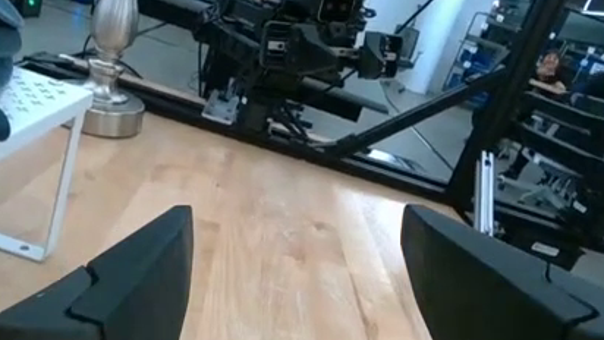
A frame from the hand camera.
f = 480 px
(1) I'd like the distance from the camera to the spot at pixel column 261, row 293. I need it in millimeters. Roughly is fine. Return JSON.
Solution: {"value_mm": 408}
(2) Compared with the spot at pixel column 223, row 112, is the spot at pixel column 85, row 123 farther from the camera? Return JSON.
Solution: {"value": false}
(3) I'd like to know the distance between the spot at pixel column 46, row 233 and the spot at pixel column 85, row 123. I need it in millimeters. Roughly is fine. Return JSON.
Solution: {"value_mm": 240}
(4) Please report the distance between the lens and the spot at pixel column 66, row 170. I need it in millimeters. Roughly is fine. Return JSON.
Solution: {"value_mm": 324}
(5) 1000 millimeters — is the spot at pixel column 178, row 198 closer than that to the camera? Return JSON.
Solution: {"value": true}
